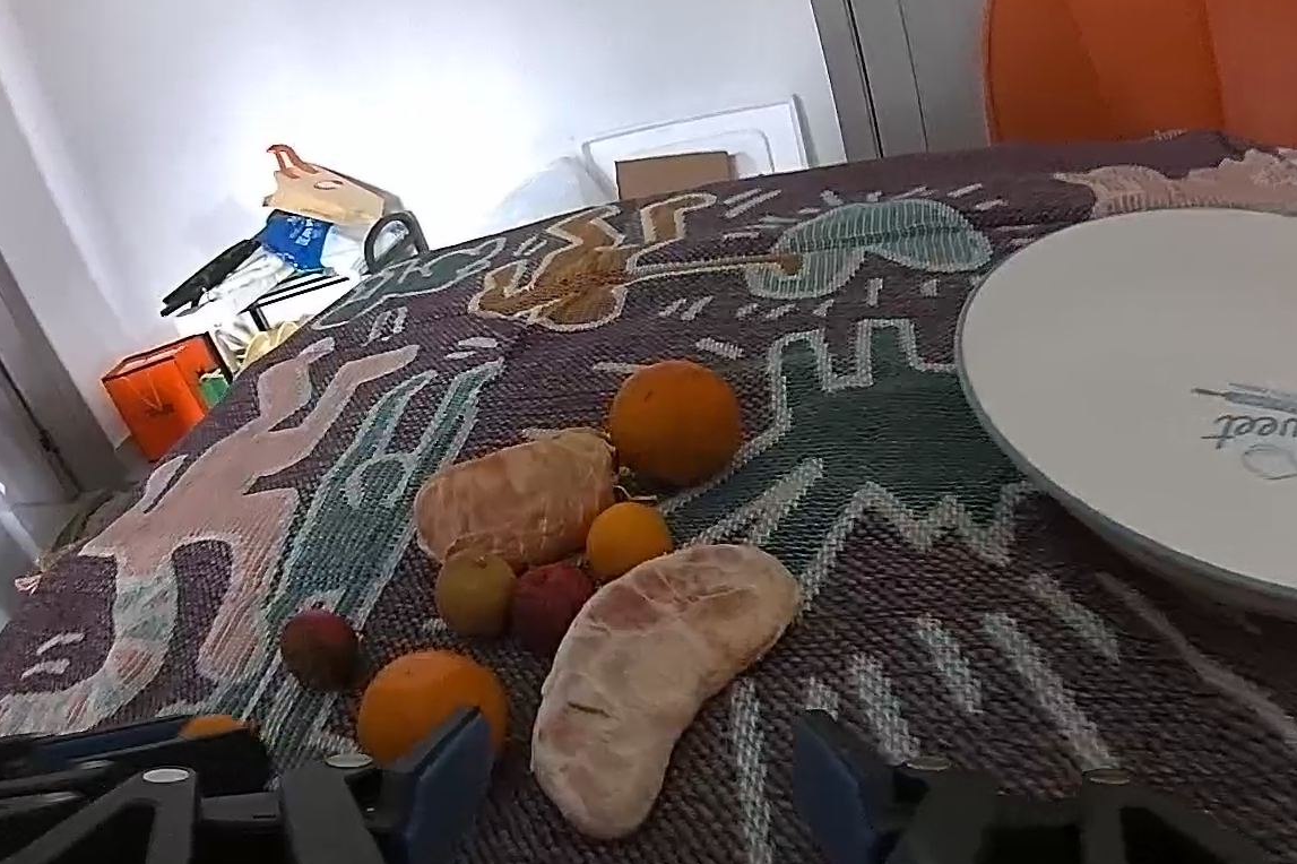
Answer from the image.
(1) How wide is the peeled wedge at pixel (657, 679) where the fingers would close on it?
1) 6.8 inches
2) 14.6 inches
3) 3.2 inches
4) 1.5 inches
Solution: 4)
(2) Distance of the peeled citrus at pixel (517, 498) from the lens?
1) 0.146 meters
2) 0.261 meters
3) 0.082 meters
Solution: 2)
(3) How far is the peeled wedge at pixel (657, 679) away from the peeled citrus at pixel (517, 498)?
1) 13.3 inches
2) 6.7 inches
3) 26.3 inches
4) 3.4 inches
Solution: 4)
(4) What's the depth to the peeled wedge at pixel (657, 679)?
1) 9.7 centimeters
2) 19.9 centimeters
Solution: 2)
